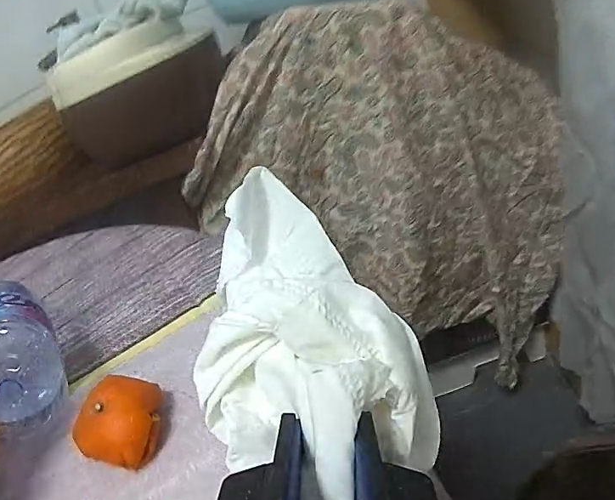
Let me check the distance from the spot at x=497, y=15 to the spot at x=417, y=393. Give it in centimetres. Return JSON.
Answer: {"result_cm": 118.4}
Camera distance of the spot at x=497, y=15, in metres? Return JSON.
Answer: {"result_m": 1.070}
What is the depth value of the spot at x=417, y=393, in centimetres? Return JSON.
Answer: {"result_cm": 12.2}
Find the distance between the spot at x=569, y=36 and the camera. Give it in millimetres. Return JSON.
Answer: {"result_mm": 497}
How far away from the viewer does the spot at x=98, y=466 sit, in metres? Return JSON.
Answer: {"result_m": 0.233}
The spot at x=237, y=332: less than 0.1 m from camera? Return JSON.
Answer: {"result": false}
